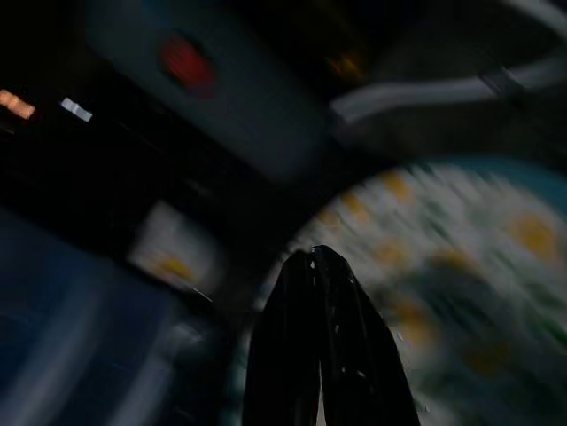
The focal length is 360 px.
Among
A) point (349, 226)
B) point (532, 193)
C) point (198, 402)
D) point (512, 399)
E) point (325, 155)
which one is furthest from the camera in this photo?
point (325, 155)

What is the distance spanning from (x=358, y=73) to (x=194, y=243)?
0.929 feet

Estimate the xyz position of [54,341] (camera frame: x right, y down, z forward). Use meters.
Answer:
(-0.221, 0.123, 0.340)

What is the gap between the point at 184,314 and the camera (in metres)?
0.422

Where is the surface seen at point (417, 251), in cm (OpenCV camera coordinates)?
(6.4, 1.9, 17.5)

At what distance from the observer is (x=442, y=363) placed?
0.432 feet

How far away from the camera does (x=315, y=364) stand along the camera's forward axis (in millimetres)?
73

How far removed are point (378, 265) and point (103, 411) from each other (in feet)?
1.132

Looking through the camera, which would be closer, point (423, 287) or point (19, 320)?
point (423, 287)

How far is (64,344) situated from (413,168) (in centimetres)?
34.8

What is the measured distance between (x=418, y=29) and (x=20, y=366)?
53.5 centimetres

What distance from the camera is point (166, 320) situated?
407mm

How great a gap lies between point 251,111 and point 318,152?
0.086m

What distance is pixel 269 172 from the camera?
0.412m

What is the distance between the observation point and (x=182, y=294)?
45.3cm

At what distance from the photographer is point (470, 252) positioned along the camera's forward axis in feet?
0.499

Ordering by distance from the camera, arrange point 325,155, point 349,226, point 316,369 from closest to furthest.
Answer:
point 316,369 < point 349,226 < point 325,155

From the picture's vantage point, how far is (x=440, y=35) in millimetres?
405

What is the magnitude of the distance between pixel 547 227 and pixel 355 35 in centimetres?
37.3

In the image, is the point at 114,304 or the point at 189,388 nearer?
the point at 189,388

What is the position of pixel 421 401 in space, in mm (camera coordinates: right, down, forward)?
(50, 71, 134)

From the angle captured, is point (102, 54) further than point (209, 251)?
No

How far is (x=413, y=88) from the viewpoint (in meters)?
0.397
